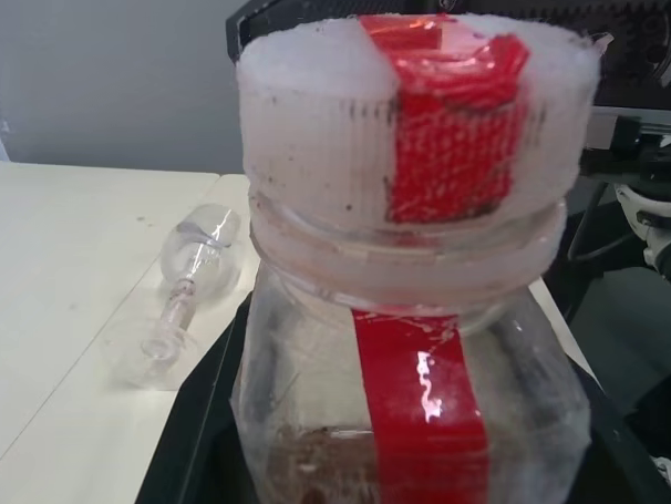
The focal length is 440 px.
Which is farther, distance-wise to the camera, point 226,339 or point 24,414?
point 24,414

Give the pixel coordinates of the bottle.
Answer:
[411, 306]

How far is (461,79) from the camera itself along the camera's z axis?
61 mm

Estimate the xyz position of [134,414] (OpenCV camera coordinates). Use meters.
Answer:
(-0.134, 0.109, 0.291)

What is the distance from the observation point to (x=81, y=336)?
0.35 meters

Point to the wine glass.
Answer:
(196,273)

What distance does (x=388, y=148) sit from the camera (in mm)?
66

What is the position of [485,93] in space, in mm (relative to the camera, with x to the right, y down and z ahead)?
(21, -22, 61)

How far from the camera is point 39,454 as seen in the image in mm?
266

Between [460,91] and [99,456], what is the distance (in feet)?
0.99

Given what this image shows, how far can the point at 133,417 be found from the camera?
0.951ft

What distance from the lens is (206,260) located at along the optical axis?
14.70 inches

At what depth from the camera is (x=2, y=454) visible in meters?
0.27

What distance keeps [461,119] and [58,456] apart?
31.1 cm

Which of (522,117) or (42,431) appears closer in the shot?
(522,117)

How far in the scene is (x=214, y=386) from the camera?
6.8 cm

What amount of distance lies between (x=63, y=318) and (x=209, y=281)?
126 millimetres
